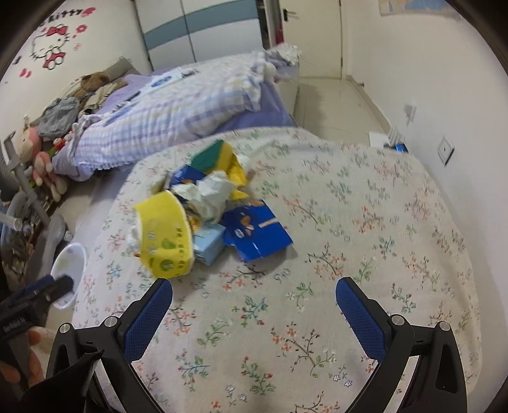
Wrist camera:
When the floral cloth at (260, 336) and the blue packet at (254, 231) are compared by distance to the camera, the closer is the floral cloth.
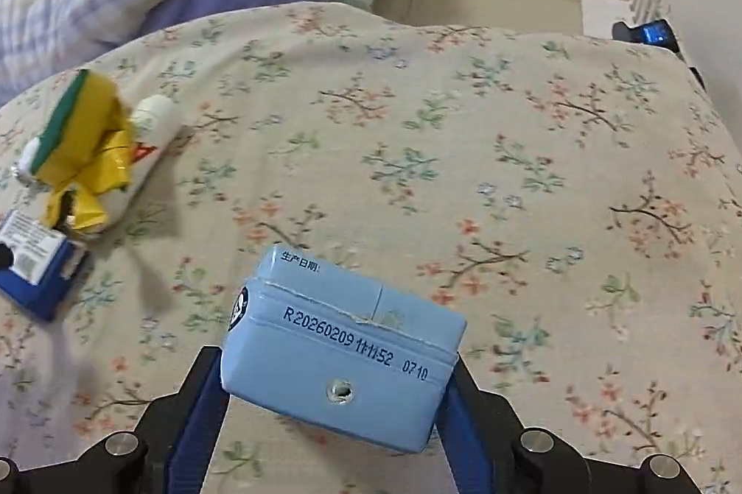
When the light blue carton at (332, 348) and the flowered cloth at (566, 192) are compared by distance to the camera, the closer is the light blue carton.
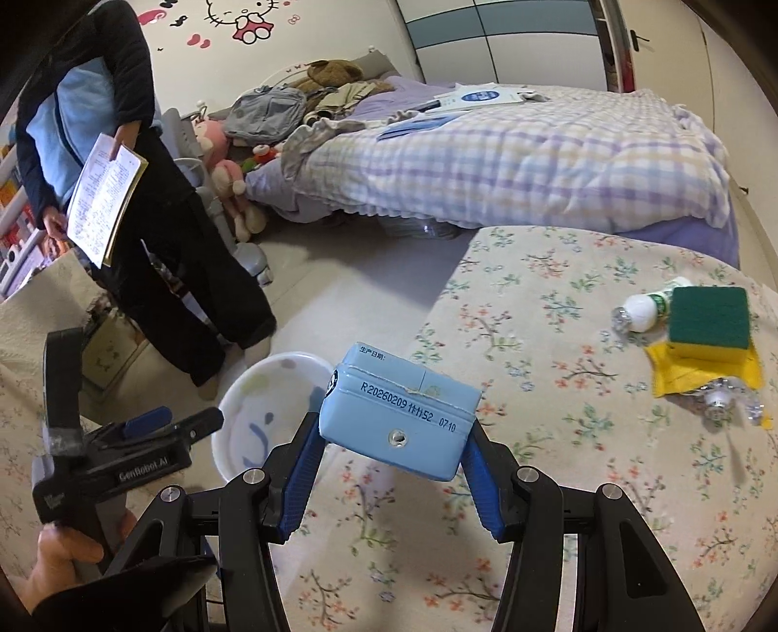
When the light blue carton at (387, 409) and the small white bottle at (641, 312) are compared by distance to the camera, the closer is the light blue carton.
